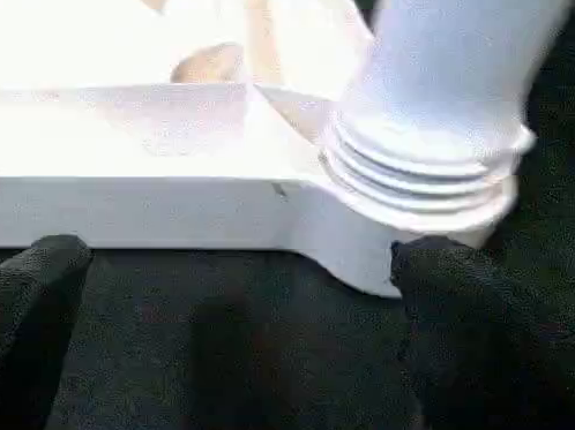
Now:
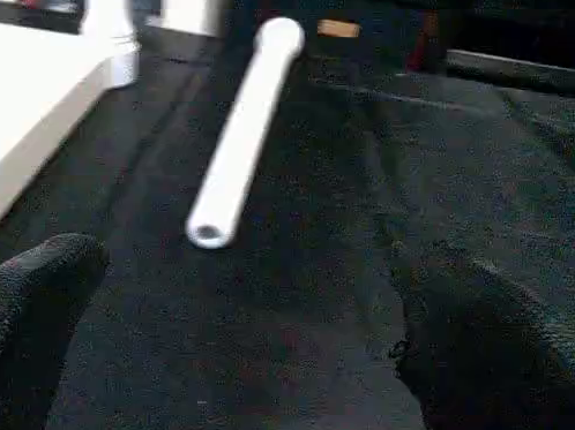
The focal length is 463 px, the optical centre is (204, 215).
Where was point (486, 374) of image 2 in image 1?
on the gripper
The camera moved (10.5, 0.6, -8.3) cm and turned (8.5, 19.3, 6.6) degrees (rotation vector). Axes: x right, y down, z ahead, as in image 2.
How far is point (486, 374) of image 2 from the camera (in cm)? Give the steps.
Same point in image 1: it moves with the camera, so can't triangulate
Estimated depth ≈ 7.0 cm
